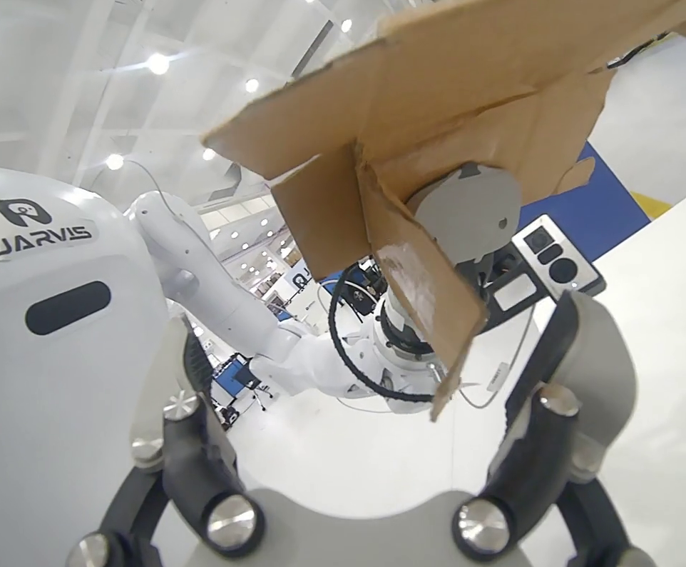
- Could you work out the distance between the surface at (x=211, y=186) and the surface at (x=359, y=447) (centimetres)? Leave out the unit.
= 527
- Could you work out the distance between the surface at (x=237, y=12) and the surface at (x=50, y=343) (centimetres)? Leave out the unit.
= 559
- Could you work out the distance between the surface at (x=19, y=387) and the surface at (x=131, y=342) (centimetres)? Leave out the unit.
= 9
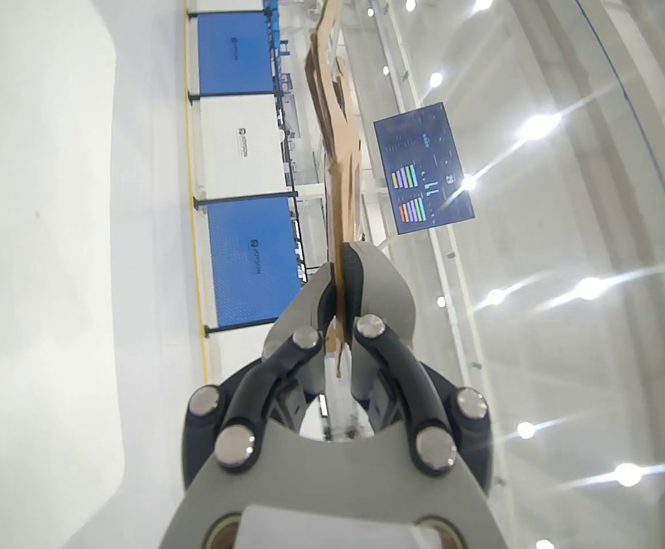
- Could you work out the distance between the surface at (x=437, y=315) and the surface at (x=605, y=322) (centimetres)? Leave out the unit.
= 221
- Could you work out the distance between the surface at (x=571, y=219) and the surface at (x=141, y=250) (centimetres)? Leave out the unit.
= 496
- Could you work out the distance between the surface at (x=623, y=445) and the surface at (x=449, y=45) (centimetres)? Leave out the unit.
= 644
